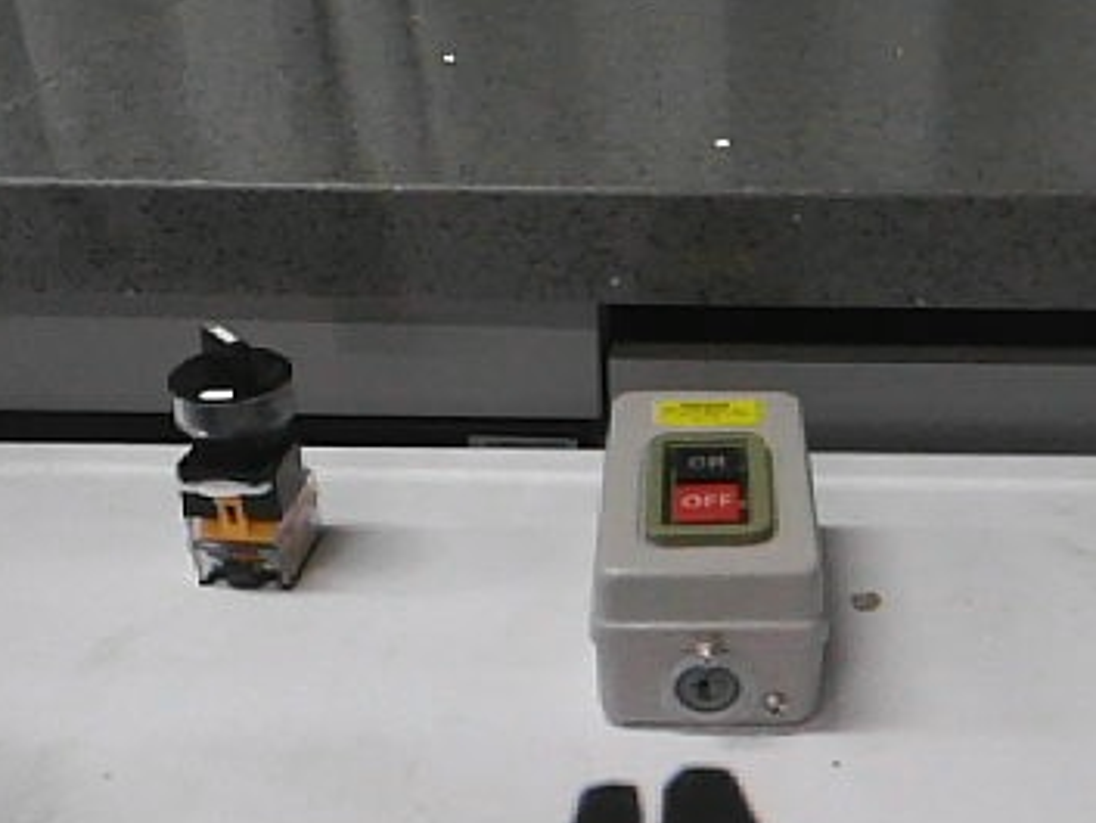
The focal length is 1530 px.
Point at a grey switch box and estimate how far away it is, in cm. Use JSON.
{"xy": [706, 560], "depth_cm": 37.5}
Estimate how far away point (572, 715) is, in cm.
40.1
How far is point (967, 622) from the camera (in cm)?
43.4
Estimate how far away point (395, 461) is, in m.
0.523
